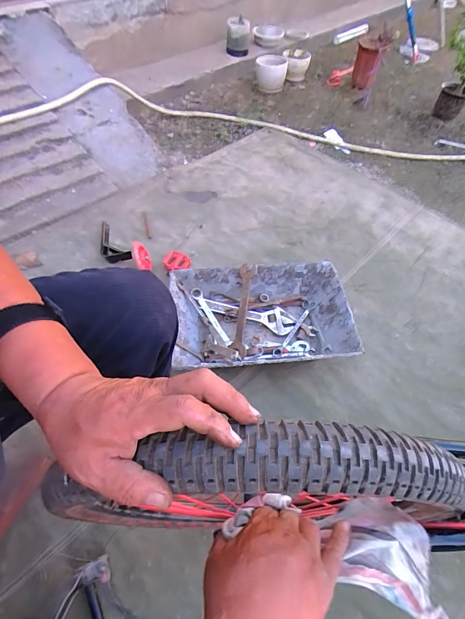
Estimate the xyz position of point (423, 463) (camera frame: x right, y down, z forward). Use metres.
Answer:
(0.151, 0.123, 0.239)

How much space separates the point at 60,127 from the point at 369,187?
1.282m

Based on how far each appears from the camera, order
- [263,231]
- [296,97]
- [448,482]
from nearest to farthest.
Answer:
[448,482]
[263,231]
[296,97]

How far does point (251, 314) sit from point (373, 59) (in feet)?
4.715

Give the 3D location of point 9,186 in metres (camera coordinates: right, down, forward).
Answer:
(-0.791, -0.430, 1.205)

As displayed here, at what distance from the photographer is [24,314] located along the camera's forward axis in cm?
28.7

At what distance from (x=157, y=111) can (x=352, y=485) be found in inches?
74.48

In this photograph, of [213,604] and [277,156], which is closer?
[213,604]

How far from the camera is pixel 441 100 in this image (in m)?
1.512

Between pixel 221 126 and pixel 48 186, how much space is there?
0.970 m

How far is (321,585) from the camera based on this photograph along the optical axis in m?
0.237

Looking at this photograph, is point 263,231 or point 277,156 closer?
point 263,231

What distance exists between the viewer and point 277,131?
1570 mm

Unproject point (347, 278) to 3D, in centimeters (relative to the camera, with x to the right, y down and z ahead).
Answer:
(37.4, -9.4, 104.6)

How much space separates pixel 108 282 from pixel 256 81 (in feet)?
6.306

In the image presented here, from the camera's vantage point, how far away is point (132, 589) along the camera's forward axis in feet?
1.868

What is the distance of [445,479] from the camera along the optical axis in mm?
248

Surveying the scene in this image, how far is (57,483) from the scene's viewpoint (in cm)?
27.5

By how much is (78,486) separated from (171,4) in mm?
2652

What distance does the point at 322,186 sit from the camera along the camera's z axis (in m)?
1.316

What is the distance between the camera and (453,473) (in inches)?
10.13

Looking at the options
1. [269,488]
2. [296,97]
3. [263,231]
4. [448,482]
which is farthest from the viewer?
[296,97]

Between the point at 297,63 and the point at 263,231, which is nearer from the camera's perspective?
the point at 263,231
